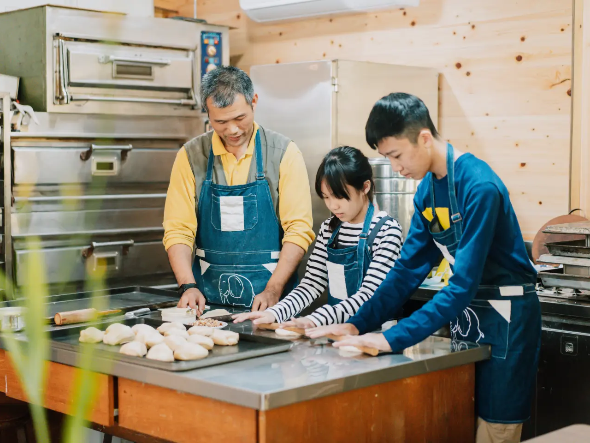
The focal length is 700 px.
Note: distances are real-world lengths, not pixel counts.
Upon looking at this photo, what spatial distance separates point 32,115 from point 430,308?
255 centimetres

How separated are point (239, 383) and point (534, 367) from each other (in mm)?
886

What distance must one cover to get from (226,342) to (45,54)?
2374 millimetres

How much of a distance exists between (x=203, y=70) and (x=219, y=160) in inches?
60.8

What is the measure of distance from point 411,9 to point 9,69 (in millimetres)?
2182

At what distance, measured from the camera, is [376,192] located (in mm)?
3339

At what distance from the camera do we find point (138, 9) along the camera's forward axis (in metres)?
4.42

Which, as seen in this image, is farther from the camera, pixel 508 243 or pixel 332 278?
pixel 332 278

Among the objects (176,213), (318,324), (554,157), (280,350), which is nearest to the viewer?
(280,350)

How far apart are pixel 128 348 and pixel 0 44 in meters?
2.74

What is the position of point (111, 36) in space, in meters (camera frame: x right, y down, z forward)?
(-0.10, -0.10, 0.39)

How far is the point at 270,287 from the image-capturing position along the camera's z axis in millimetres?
2484

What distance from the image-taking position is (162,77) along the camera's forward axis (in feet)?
12.8

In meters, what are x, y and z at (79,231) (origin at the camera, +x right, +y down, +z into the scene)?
(-1.02, 0.05, 3.32)

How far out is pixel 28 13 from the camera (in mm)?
3605

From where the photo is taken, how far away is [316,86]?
11.4ft

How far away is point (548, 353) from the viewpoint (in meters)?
2.45

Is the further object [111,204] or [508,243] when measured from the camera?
[111,204]

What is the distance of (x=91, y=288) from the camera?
0.43 metres

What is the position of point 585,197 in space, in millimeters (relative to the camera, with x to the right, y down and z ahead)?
(1301, -108, 3117)

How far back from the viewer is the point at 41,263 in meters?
0.39

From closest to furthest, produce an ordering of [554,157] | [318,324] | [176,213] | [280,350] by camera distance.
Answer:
[280,350]
[318,324]
[176,213]
[554,157]

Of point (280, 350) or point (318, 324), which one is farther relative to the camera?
point (318, 324)
